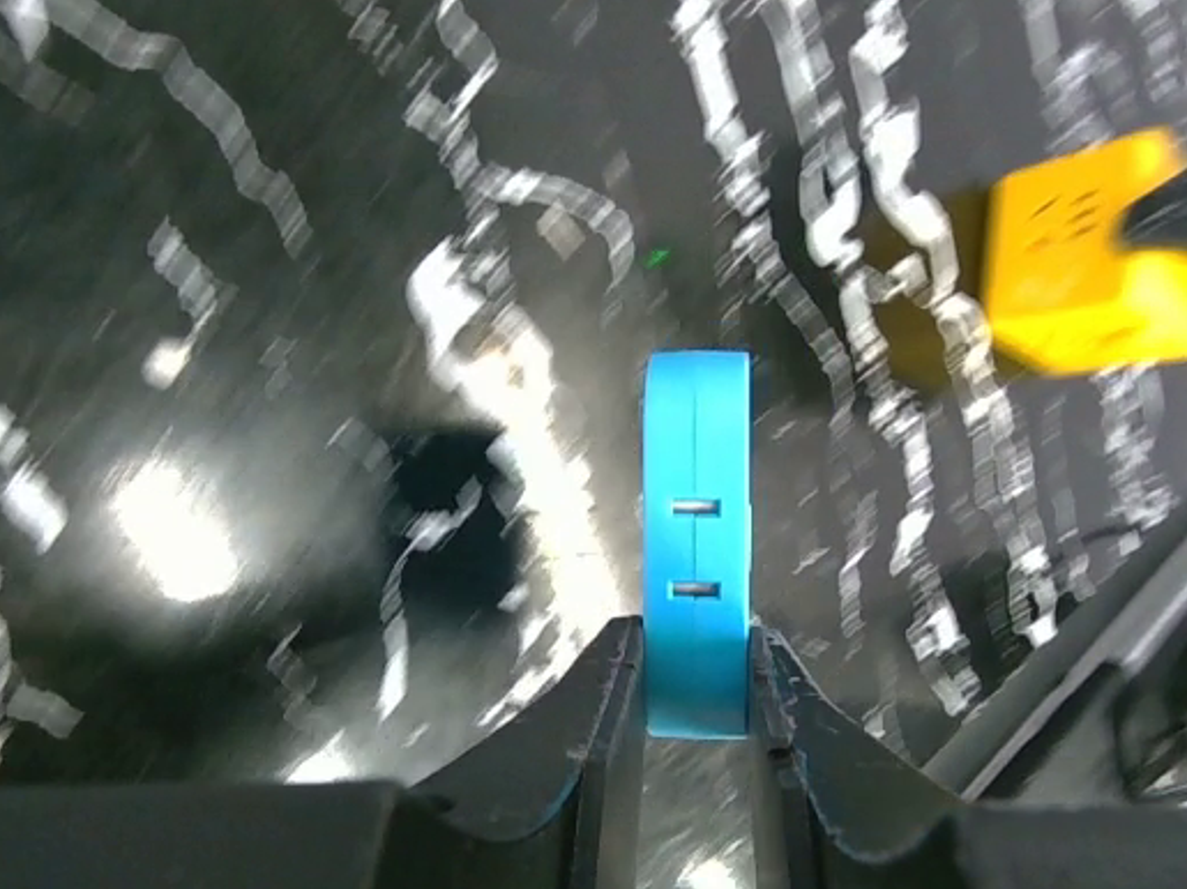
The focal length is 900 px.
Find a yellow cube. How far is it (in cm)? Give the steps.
Location: (1079, 302)
Edge pixels: (1071, 154), (1123, 364)
Size in pixels = sqrt((1123 - 1071)**2 + (364 - 154)**2) = 216 px
Actual size ~ 7.5 cm
Distance = focal length * actual size / size in pixels = 900 * 7.5 / 216 = 31.2 cm
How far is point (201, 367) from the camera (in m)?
0.16
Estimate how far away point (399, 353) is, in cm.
18.7
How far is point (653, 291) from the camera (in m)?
0.23
